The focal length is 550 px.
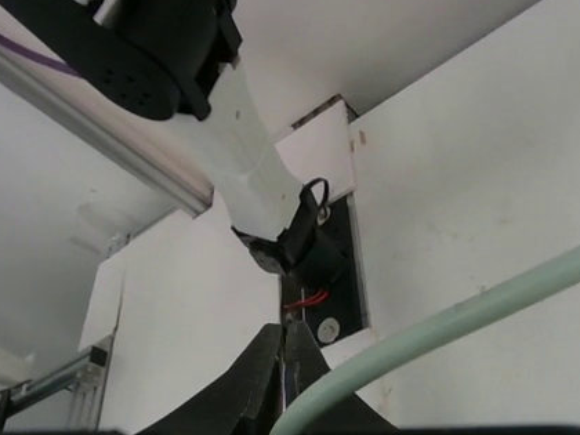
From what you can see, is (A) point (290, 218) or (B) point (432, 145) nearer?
(A) point (290, 218)

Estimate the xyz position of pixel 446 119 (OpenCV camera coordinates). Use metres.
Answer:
(0.187, -0.116, 0.656)

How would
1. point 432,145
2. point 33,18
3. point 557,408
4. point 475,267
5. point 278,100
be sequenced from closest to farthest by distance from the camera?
point 33,18 < point 557,408 < point 475,267 < point 432,145 < point 278,100

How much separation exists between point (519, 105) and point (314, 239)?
0.265m

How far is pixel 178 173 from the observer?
90.7 centimetres

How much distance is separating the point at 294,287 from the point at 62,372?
493mm

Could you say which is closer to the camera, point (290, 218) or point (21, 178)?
point (290, 218)

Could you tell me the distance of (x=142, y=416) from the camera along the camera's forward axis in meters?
0.743

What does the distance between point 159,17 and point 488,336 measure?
361 mm

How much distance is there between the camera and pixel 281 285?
69.0 centimetres

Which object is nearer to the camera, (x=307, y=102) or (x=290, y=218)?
(x=290, y=218)

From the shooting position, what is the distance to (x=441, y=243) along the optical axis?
560 millimetres

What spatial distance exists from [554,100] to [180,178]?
571 mm

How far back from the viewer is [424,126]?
2.215 feet

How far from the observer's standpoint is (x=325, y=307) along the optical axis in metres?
0.608

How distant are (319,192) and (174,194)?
283 millimetres

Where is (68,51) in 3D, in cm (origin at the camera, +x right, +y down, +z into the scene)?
(-12.9, -9.6, 32.9)

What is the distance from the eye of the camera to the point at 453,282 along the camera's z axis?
0.523 m

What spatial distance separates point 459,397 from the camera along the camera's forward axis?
1.489ft

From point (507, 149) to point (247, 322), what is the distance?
0.372 m

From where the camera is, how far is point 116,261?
106.9 cm

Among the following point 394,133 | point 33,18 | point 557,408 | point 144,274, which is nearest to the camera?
point 33,18

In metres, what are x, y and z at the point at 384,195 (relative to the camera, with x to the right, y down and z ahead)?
(0.114, -0.026, 0.656)
